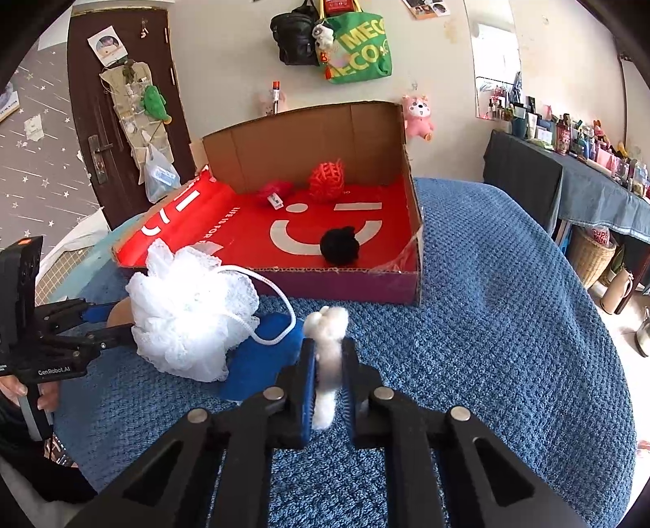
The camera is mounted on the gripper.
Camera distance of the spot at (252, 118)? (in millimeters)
1253

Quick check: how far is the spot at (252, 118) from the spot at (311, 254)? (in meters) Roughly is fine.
1.37

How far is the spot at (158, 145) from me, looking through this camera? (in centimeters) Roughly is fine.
108

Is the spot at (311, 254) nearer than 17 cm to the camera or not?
no

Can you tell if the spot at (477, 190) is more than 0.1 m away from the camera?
yes

